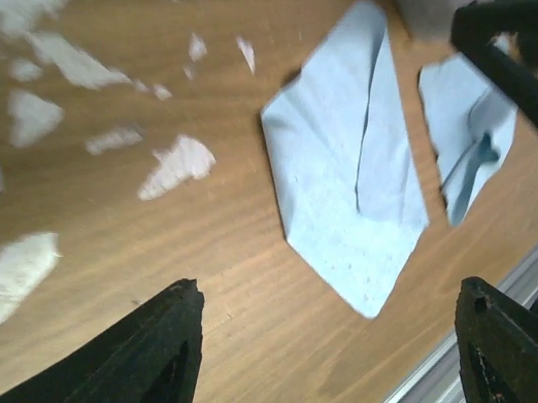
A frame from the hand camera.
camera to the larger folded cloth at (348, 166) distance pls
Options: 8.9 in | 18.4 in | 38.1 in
8.9 in

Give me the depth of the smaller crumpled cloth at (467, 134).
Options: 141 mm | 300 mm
300 mm

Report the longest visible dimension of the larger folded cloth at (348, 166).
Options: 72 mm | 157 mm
157 mm

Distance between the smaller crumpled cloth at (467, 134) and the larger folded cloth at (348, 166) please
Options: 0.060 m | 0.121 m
0.121 m

